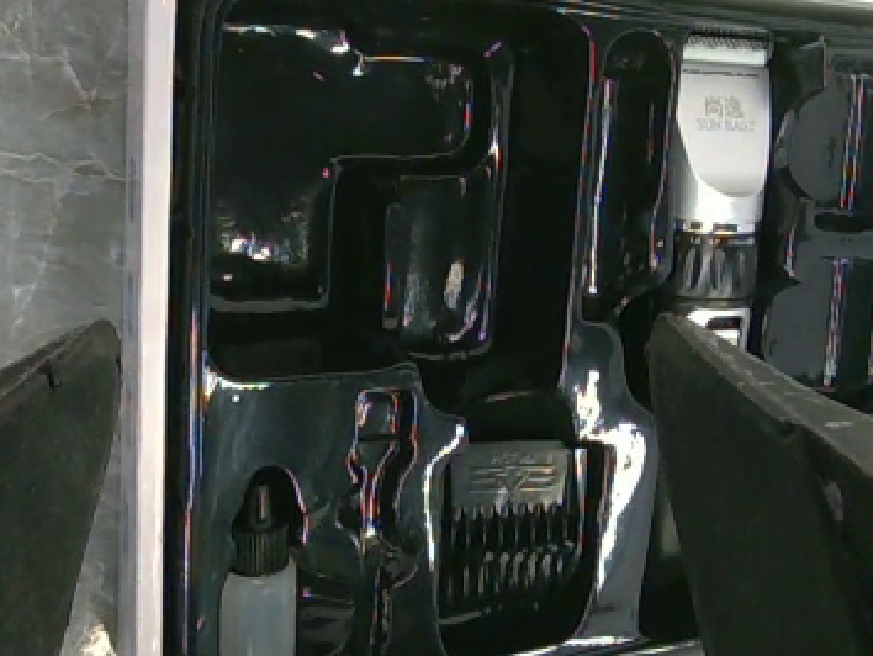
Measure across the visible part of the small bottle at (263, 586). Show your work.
True size ≈ 1.8 cm
Endpoints: (226, 585), (295, 588)
Size in pixels = sqrt((295 - 226)^2 + (588 - 585)^2) = 69 px
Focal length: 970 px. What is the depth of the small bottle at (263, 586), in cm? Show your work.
Depth = focal length * true size / size in pixels = 970 * 1.8 / 69 = 25.3 cm
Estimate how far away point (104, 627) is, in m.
0.287
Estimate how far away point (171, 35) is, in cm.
20.8
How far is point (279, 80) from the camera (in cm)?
27.0
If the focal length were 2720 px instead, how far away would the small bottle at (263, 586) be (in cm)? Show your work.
Depth = focal length * true size / size in pixels = 2720 * 1.8 / 69 = 71.0 cm
